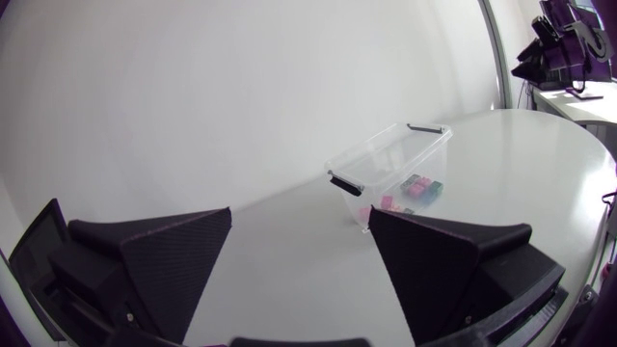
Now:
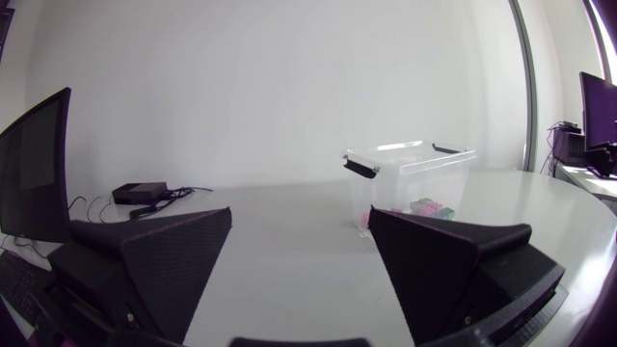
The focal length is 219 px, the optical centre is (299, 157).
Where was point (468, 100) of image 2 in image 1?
[430, 56]
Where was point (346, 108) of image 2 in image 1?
[313, 104]
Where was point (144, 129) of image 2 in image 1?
[131, 187]
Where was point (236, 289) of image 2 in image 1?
[278, 316]
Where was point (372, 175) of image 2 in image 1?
[358, 194]
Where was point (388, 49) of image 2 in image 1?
[339, 31]
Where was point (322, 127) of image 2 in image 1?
[296, 130]
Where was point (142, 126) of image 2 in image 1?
[128, 185]
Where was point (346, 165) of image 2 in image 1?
[332, 180]
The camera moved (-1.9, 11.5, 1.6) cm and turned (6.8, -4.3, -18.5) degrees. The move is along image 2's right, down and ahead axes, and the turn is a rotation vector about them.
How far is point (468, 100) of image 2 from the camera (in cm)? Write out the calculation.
In image 1: (430, 56)
Lens distortion: too large to triangulate
Estimated depth ≈ 77.3 cm
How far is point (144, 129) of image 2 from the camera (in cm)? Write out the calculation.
In image 1: (131, 187)
Lens distortion: too large to triangulate
Estimated depth ≈ 77.9 cm
